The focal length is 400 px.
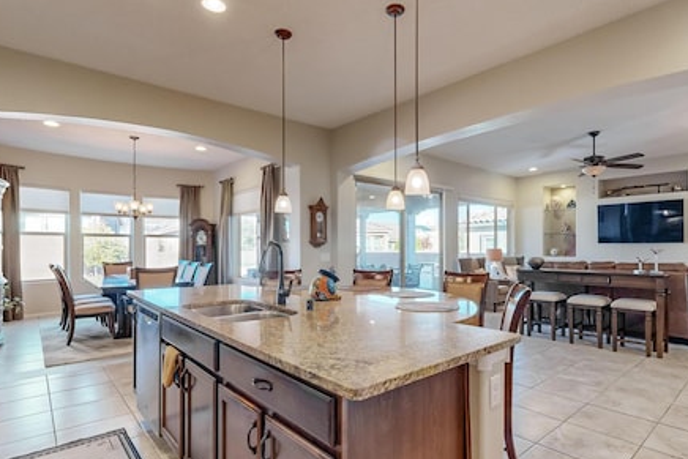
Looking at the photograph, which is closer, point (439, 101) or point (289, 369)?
point (289, 369)

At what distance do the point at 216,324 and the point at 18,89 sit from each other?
3.40 m

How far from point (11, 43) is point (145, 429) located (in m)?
3.38

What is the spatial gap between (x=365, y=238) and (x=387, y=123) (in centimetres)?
260

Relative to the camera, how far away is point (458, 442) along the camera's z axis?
4.43ft

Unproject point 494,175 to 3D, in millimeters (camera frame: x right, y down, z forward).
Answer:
(3462, -1215, 8649)

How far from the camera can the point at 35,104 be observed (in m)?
4.04

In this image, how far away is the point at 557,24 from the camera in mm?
2884

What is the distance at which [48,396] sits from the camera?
365 cm

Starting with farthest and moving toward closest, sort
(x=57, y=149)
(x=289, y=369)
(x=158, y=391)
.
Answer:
(x=57, y=149)
(x=158, y=391)
(x=289, y=369)

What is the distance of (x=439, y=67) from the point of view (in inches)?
148

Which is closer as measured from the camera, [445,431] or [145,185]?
[445,431]

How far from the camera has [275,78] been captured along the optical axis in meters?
4.27

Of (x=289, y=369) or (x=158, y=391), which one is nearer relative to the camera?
(x=289, y=369)

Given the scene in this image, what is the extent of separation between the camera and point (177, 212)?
31.2ft

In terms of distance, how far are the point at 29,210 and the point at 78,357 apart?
4.56 m

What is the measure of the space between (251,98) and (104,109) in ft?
4.61

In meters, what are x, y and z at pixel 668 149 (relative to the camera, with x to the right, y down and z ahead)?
(5.68, -1.42, 6.21)

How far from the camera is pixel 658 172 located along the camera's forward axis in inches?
270

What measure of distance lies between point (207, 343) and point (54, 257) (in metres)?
7.82

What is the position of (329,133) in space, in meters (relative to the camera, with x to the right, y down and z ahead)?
(-0.16, -1.40, 6.00)

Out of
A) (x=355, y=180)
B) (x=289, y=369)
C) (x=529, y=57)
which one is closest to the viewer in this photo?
(x=289, y=369)

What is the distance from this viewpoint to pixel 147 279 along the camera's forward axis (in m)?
5.74
